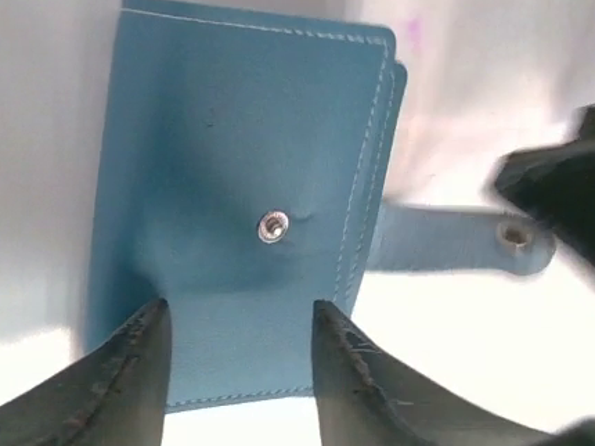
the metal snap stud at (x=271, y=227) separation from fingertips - 1in
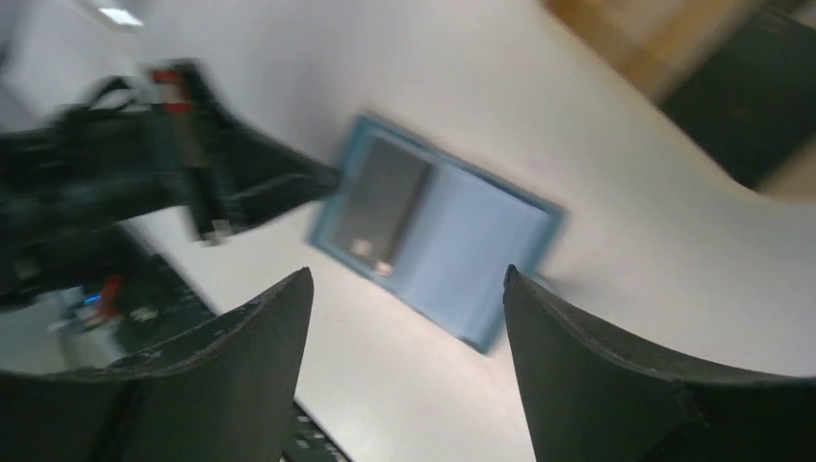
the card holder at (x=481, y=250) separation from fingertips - 5in
